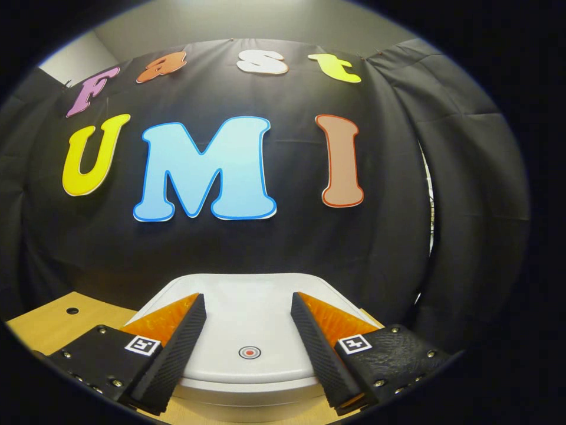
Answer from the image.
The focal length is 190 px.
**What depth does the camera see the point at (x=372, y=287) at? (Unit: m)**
0.555 m

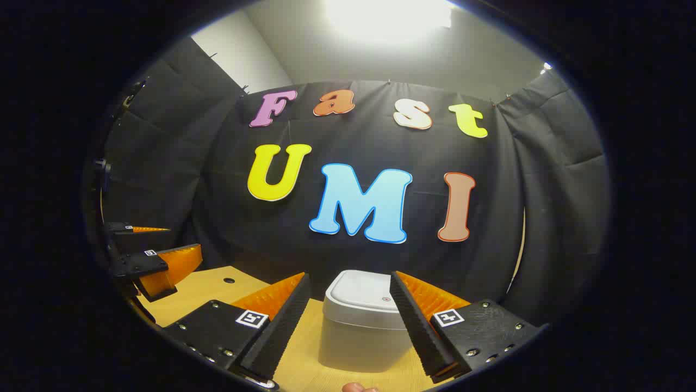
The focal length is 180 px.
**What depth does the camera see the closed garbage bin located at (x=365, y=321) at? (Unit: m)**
0.193 m

